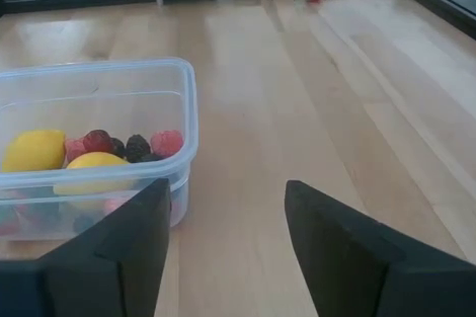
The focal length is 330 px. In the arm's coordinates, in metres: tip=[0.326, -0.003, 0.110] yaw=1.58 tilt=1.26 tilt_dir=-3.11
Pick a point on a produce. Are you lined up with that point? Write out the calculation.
Produce: at (91, 155)
Spot straight below the gripper: below the picture
Error right in the picture ≈ -0.090 m
Error up in the picture ≈ 0.106 m
Picture right, in the arm's axes = (cos(yaw), sin(yaw)) = (cos(1.58), sin(1.58)) = (-0.009, 1.000)
Picture up, in the arm's axes = (-sin(yaw), cos(yaw)) = (-1.000, -0.009)
Move = error right × picture right + error up × picture up = -0.090 × (-0.009, 1.000) + 0.106 × (-1.000, -0.009) = (-0.105, -0.091) m
Target = tip + move = (0.326, -0.003) + (-0.105, -0.091) = (0.221, -0.094) m
Distance to move = √((-0.105)² + (-0.091)²) = 0.139 m
Lined up (within 0.02 m)? 0.139 ≥ 0.02, so no
